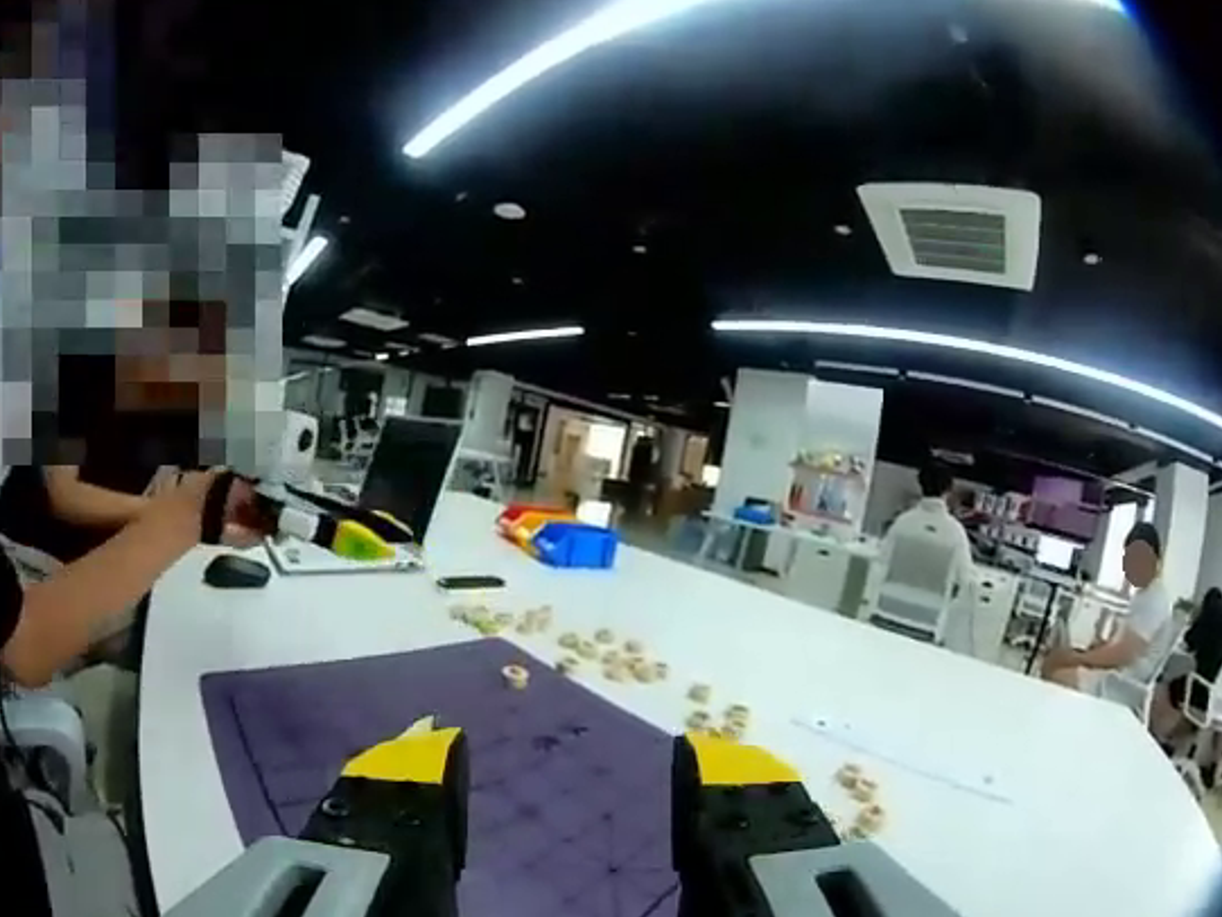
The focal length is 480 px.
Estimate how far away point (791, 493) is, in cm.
380.5
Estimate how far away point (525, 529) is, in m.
1.133
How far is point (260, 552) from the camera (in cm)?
68.0
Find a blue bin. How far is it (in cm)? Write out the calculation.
Pixel: (565, 543)
Edges: (534, 545), (617, 545)
Size in the image = 617 - 534 = 83 px
True size ≈ 18.5 cm
Depth = focal length × true size / size in the image = 480 × 18.5 / 83 = 107.0 cm
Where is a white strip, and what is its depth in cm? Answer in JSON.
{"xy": [742, 324], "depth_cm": 385.7}
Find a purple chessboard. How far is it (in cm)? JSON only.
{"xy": [570, 884], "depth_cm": 21.9}
